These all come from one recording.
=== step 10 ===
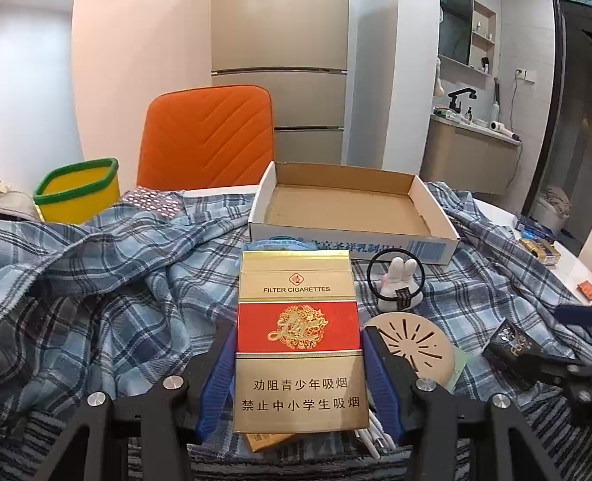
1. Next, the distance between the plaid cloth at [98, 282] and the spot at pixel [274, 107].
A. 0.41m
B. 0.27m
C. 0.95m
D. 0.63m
C
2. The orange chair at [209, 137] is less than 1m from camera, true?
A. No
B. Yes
B
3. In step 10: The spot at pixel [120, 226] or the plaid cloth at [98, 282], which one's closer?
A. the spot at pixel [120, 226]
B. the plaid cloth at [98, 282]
B
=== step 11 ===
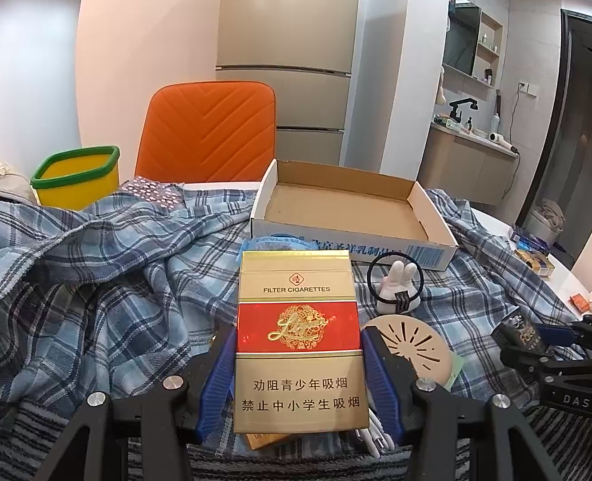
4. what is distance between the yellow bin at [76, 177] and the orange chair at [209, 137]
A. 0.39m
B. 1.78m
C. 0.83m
A
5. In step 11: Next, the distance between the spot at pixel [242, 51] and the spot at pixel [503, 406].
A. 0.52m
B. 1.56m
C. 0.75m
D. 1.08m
D
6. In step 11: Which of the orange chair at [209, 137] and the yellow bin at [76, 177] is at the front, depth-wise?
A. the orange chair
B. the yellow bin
B
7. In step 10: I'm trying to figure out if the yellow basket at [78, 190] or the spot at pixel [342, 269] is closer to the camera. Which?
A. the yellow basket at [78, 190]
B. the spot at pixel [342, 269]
B
